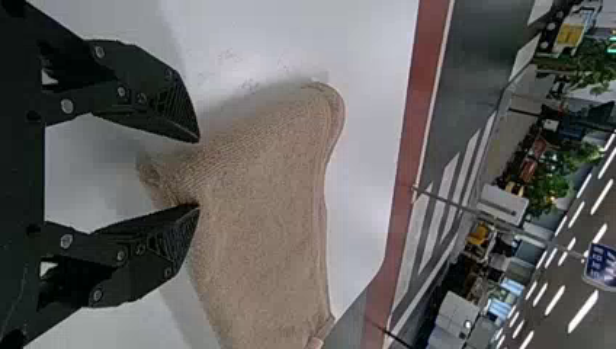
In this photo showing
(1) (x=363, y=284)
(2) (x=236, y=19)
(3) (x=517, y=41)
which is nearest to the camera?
(2) (x=236, y=19)

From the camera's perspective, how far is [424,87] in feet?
9.029

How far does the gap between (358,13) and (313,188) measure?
18.8 centimetres

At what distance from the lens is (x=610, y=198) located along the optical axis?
8.337 metres

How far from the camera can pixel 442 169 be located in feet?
14.058

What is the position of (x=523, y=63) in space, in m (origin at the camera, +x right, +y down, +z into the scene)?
(4.396, -2.243, 6.351)

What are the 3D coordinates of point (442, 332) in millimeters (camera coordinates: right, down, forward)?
(3316, 3929, 7710)

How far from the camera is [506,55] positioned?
4.924 m

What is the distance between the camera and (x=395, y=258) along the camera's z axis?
4064mm

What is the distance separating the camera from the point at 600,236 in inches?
305.68

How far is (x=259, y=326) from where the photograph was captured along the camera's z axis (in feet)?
1.141

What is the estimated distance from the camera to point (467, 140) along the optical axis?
4881 mm

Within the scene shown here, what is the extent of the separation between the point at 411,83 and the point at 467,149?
312.5 centimetres

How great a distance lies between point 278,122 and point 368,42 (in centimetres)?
16.8

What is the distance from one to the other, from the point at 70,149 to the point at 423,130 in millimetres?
3248

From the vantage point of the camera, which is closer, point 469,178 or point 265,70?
point 265,70

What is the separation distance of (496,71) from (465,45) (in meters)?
1.996

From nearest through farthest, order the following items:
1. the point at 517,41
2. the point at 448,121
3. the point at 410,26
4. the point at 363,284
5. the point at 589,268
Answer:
the point at 410,26 → the point at 363,284 → the point at 589,268 → the point at 448,121 → the point at 517,41

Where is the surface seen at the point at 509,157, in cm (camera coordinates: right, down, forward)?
(622.3, -47.8, 966.6)

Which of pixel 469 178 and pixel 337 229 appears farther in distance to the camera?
pixel 469 178

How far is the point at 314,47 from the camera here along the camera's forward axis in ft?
0.967

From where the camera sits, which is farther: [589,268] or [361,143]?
[589,268]

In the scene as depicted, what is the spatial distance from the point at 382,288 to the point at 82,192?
4.327 m
